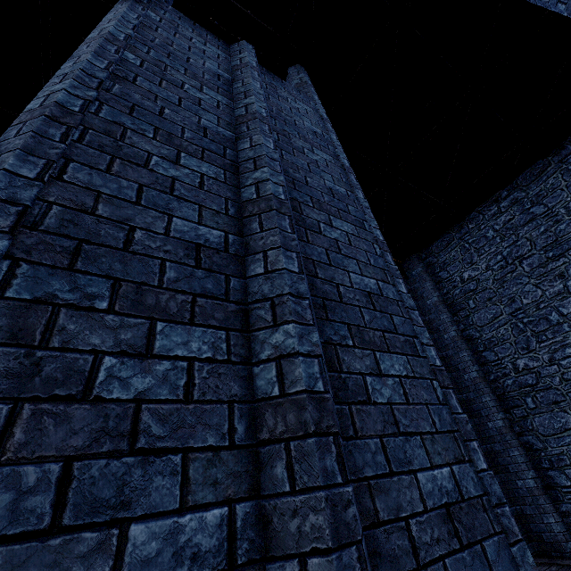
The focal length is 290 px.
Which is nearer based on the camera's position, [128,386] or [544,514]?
[128,386]

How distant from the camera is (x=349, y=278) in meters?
2.47

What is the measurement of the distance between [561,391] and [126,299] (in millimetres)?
10990

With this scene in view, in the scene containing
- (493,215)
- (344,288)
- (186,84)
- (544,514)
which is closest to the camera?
(344,288)

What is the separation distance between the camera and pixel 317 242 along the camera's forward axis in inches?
99.7

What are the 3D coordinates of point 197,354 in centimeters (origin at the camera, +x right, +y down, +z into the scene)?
(-42, 33, 138)

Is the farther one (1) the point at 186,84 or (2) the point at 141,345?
(1) the point at 186,84

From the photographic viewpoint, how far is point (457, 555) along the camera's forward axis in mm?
1503

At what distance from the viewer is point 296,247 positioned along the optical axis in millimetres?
1987

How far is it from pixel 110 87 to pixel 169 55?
1336 mm

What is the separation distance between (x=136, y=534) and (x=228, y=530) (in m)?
0.32

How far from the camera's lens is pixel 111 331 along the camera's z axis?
1234 millimetres

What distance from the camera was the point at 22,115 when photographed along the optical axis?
1.80 metres

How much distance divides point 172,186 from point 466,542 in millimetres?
2775

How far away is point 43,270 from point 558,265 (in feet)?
38.4

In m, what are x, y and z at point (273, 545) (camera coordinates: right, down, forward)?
(-0.05, 0.98, 1.07)

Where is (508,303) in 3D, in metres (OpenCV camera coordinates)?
(7.32, 0.60, 9.38)

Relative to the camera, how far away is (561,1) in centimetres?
443

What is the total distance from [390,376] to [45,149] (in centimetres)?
254

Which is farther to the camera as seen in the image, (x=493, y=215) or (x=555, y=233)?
(x=493, y=215)

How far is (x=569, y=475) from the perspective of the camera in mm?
7414

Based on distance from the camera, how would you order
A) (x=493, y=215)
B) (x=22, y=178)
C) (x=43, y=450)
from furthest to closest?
(x=493, y=215)
(x=22, y=178)
(x=43, y=450)

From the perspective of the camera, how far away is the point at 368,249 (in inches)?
117
